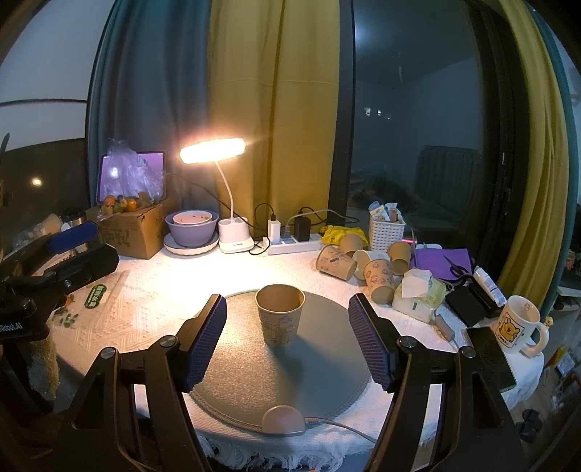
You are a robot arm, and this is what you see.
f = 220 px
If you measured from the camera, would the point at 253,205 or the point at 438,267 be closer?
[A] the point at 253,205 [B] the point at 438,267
[B] the point at 438,267
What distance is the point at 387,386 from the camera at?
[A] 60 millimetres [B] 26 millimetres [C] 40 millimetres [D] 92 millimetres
[A] 60 millimetres
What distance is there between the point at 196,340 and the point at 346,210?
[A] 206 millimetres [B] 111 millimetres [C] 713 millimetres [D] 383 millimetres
[C] 713 millimetres
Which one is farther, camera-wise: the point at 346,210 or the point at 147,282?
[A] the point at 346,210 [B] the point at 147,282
[A] the point at 346,210
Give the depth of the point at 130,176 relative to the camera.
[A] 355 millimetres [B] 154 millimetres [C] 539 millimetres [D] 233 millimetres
[C] 539 millimetres
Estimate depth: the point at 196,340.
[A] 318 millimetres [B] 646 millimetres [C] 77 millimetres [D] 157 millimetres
[C] 77 millimetres
